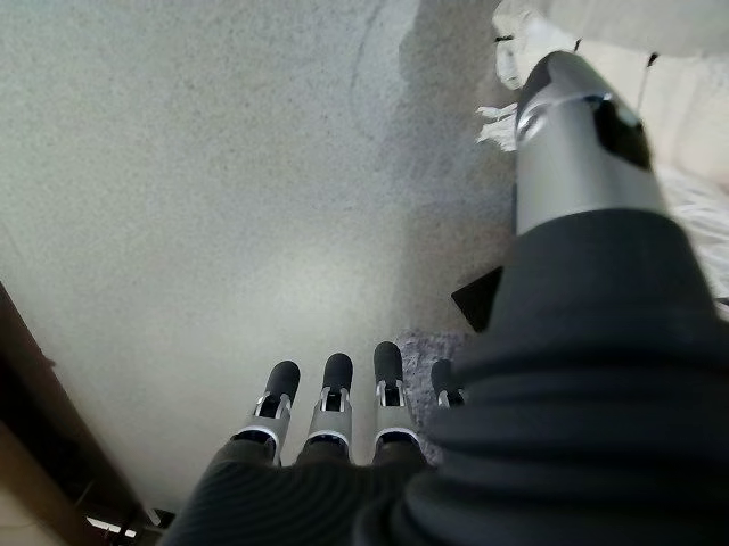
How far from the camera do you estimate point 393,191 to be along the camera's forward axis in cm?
44.9

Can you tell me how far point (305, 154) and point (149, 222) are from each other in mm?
304

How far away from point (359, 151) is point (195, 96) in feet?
0.69

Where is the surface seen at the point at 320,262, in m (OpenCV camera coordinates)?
(-0.067, -0.028, 0.544)

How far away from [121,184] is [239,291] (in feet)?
0.78

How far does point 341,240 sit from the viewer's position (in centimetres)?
51.1

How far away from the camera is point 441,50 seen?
34.8 cm

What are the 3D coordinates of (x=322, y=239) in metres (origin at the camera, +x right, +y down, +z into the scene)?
(-0.060, -0.060, 0.518)

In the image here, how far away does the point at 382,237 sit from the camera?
49.3cm

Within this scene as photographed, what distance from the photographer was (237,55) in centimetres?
39.0

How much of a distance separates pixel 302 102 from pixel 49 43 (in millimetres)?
322

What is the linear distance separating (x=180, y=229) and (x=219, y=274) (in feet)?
0.31

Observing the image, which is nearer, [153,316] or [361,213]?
[361,213]

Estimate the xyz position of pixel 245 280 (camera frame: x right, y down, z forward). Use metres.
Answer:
(-0.203, 0.000, 0.604)

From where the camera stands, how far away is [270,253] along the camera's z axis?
1.818 ft

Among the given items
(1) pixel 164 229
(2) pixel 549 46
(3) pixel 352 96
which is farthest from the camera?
(1) pixel 164 229

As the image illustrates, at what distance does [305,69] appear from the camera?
38.5cm

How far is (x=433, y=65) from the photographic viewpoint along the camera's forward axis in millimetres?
357

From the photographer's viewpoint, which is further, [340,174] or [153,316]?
[153,316]

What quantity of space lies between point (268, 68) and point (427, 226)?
0.26 metres

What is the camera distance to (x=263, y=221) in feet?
1.70

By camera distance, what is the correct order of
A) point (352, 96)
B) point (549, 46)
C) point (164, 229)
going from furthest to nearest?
point (164, 229), point (352, 96), point (549, 46)
